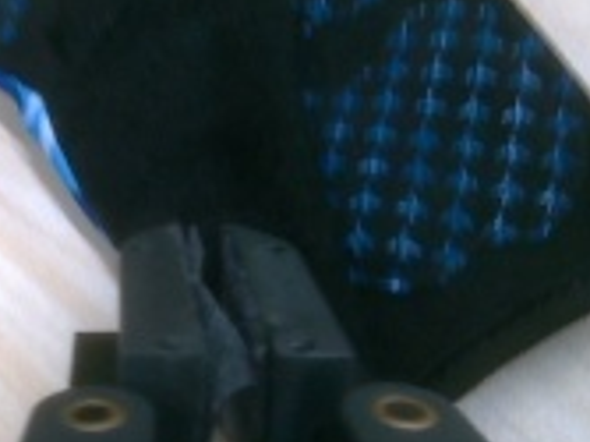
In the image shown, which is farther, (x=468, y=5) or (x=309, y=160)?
(x=468, y=5)

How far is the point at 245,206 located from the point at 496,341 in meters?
0.043

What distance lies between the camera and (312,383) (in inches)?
2.92

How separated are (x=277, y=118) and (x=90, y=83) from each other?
0.037 metres

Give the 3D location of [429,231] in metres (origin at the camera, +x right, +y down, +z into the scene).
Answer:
(0.019, 0.002, 0.120)

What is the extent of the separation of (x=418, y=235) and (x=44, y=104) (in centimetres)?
6.5

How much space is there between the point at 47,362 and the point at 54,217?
26 millimetres

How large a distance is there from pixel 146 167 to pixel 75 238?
25mm

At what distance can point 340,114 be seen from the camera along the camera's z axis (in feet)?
0.433

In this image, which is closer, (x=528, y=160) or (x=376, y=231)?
(x=376, y=231)

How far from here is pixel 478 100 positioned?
13.4 centimetres

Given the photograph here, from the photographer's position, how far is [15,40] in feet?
0.426

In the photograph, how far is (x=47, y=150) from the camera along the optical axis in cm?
12.8

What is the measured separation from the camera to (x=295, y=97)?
4.90 inches

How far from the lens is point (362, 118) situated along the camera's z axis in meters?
0.132

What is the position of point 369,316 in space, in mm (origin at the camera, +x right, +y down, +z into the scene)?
(9, 12, 102)

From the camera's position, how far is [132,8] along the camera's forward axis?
133 millimetres

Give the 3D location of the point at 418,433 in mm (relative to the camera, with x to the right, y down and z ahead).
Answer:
(10, 18, 69)

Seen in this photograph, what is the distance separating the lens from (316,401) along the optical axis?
74mm

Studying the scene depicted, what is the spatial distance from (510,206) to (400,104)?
2.4cm

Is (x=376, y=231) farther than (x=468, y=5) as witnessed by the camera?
No
